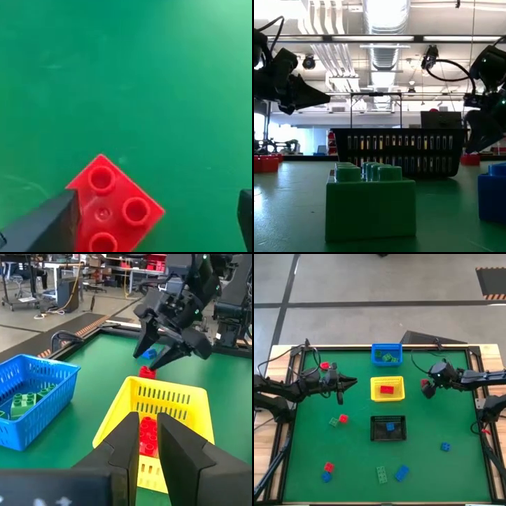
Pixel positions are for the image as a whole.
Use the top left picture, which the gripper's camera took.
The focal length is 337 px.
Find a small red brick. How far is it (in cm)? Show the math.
Pixel: (115, 213)
Edge pixels: (67, 185), (135, 247)
Apparent span = sqrt((135 - 67)**2 + (247 - 185)**2) = 92 px
True span ~ 3.2 cm
Distance from the camera = focal length * true span / apparent span = 337 * 3.2 / 92 = 11.7 cm
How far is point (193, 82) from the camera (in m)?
0.157
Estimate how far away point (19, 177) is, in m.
0.137
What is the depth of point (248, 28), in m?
0.170
